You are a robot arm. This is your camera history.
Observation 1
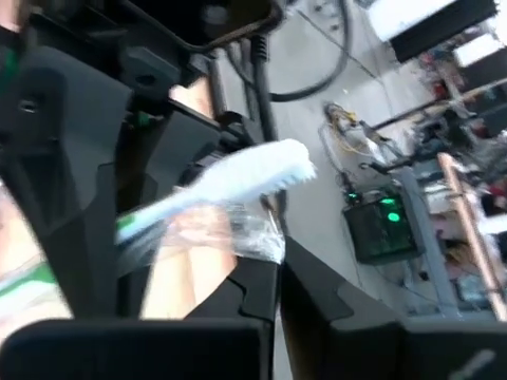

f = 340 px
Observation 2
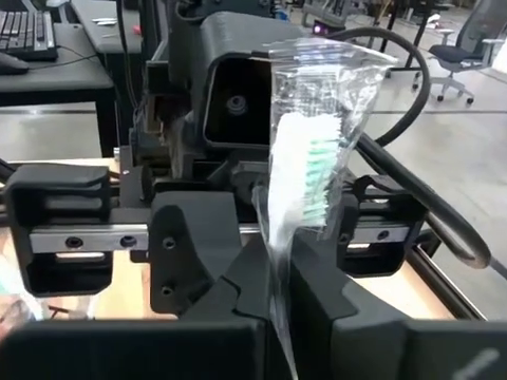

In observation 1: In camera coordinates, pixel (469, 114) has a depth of 10.0 feet.
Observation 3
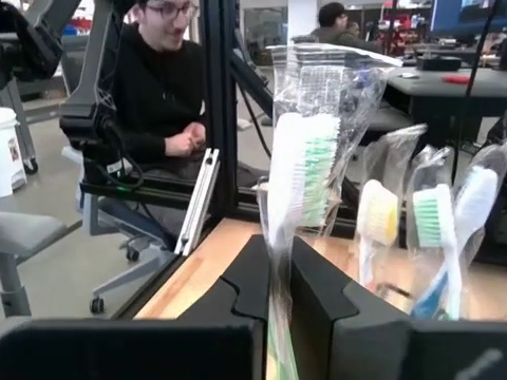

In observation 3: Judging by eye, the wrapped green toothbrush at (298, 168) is 0.3 feet from the camera.
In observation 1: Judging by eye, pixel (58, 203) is 0.3 feet from the camera.
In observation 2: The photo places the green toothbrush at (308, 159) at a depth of 0.3 feet.
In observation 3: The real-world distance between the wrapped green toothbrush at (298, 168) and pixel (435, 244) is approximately 0.4 feet.
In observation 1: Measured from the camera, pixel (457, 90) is 10.6 feet away.
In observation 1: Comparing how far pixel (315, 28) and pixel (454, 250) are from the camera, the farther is pixel (315, 28).
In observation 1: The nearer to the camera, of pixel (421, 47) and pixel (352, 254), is pixel (352, 254).
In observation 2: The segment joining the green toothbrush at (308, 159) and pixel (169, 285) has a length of 0.3 feet.
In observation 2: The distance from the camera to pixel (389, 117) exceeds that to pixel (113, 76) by 8.6 feet.
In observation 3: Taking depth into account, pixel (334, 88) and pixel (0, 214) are 2.5 feet apart.
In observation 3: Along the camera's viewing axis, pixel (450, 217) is 0.6 feet out.
